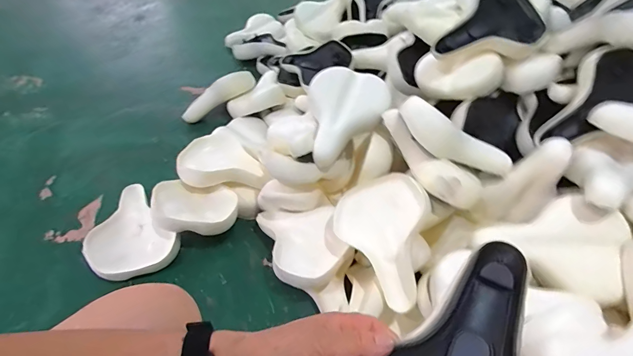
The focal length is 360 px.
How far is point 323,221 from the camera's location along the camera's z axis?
2.662 ft

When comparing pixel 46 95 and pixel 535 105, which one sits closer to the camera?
pixel 535 105

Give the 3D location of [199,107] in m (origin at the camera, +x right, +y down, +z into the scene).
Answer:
(-0.384, -0.234, 1.173)

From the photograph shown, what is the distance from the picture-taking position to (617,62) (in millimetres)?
671

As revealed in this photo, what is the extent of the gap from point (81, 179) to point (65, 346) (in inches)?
37.85

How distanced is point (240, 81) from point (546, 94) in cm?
85.1

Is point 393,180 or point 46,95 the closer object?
point 393,180

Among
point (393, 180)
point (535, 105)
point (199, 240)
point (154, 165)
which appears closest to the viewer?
point (393, 180)

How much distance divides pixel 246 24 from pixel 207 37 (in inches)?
7.12

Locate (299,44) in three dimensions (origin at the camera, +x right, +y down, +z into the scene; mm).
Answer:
(-64, -516, 1370)

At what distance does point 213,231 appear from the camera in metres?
0.83

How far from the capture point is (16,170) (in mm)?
1066

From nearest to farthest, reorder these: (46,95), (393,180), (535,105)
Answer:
(393,180) < (535,105) < (46,95)

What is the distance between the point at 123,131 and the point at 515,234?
113.9cm

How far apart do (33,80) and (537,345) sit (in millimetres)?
1690

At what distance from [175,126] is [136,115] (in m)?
0.14

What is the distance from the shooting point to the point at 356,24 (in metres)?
1.23

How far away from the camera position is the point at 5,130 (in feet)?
3.81

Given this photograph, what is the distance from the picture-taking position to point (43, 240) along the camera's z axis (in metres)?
0.86

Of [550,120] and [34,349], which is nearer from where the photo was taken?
[34,349]

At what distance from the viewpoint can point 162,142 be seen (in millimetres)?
1137

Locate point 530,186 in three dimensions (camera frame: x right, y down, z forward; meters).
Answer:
(0.438, 0.018, 0.728)

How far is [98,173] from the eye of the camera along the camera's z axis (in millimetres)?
1085
